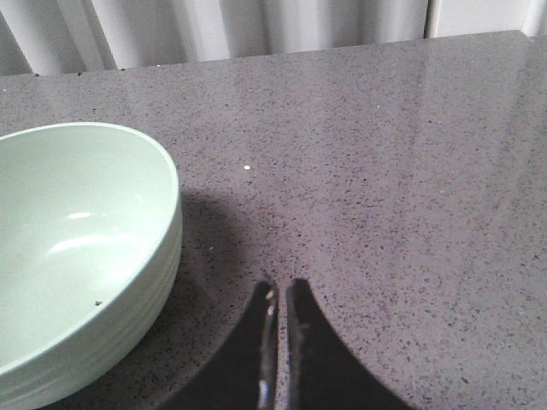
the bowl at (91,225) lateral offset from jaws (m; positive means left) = 0.143
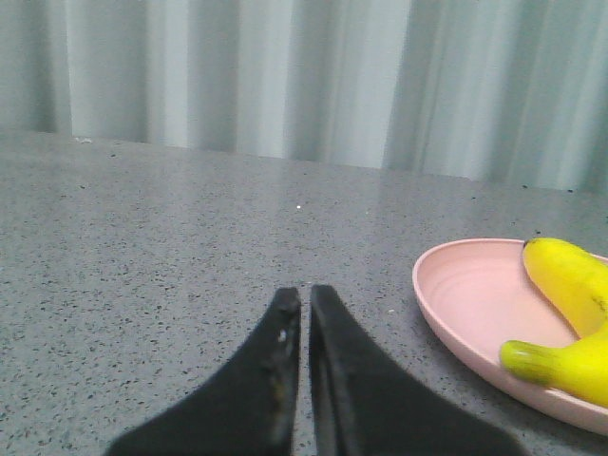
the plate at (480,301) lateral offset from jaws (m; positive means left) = -0.125
